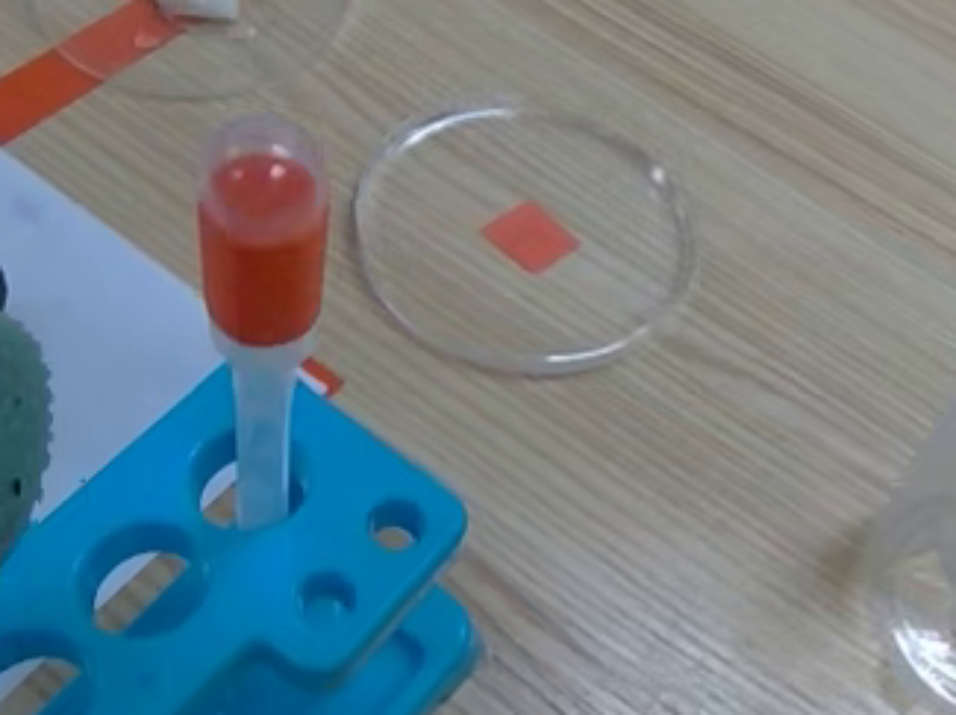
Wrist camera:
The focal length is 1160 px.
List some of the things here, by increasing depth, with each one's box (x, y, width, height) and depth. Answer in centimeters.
- plastic pipette: [197, 115, 132, 415], 10.9 cm
- clear petri dish: [353, 100, 344, 277], 31.6 cm

